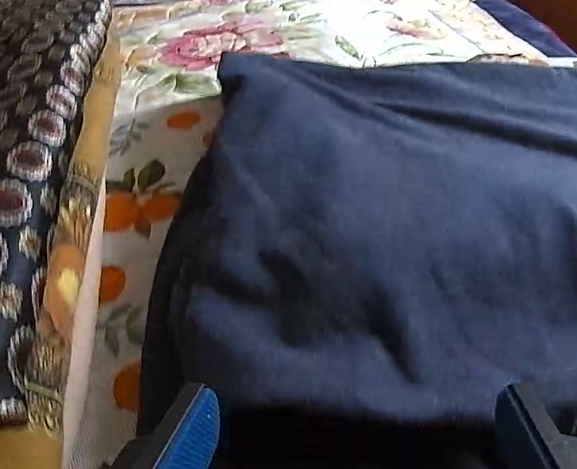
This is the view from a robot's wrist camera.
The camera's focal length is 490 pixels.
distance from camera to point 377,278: 6.7in
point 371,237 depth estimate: 7.2in
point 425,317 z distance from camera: 6.5in
